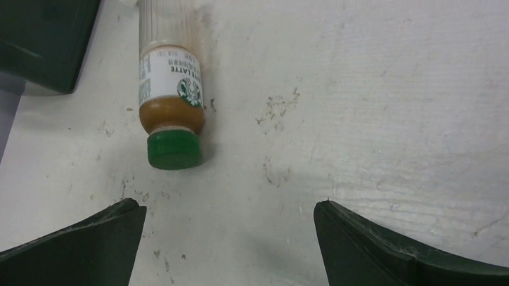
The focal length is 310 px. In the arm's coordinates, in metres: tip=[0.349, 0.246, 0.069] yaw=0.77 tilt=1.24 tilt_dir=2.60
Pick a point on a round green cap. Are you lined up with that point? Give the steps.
Round green cap: at (174, 144)
Going straight down, the gripper lands at: (288, 218)
Offset right in the image ≈ -0.070 m
Offset up in the image ≈ 0.055 m
Image right, in the arm's axes = (cos(yaw), sin(yaw)) = (cos(0.77), sin(0.77)) = (0.718, 0.696)
Image up, in the arm's axes = (-sin(yaw), cos(yaw)) = (-0.696, 0.718)
Move = offset right * image right + offset up * image up = -0.070 * (0.718, 0.696) + 0.055 * (-0.696, 0.718) = (-0.089, -0.009) m
New position = tip + move = (0.349, 0.246) + (-0.089, -0.009) = (0.260, 0.237) m
Distance to move = sqrt((-0.089)^2 + (-0.009)^2) = 0.089 m
Lined up (within 0.02 m)? 0.089 >= 0.02, so no
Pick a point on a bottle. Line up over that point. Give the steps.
Bottle: at (171, 107)
Going straight down, the gripper lands at: (288, 218)
Offset right in the image ≈ -0.070 m
Offset up in the image ≈ 0.084 m
Image right, in the arm's axes = (cos(yaw), sin(yaw)) = (cos(0.77), sin(0.77)) = (0.718, 0.696)
Image up, in the arm's axes = (-sin(yaw), cos(yaw)) = (-0.696, 0.718)
Move = offset right * image right + offset up * image up = -0.070 * (0.718, 0.696) + 0.084 * (-0.696, 0.718) = (-0.109, 0.012) m
New position = tip + move = (0.349, 0.246) + (-0.109, 0.012) = (0.240, 0.258) m
Distance to move = sqrt((-0.109)^2 + 0.012^2) = 0.110 m
Lined up before the move (within 0.02 m)? 0.110 >= 0.02, so no
